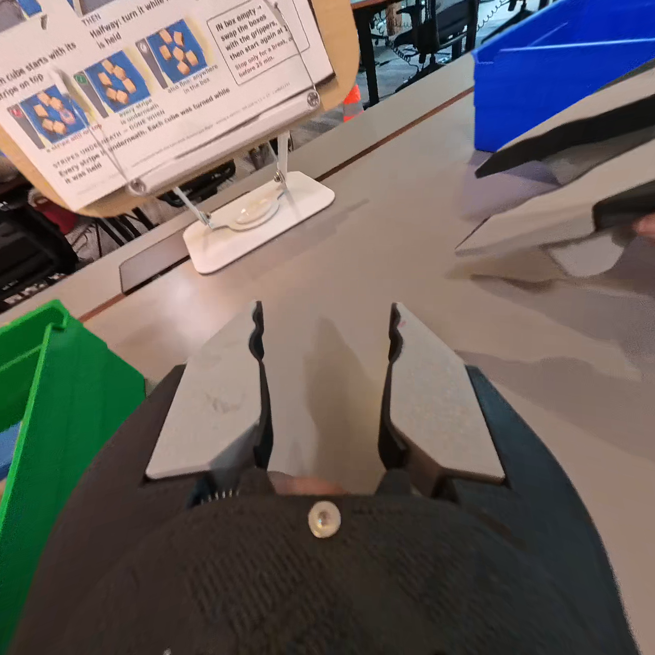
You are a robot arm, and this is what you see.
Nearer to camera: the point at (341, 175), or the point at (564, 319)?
The point at (564, 319).

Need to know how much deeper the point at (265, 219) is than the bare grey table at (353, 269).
About 10.5 centimetres.

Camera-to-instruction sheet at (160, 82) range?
About 24.2 centimetres.

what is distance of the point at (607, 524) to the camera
About 13.5 centimetres.

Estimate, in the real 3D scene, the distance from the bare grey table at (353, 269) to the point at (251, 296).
About 12.1 centimetres.

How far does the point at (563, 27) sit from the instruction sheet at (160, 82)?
About 48.7 centimetres.

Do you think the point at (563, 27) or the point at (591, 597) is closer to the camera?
The point at (591, 597).

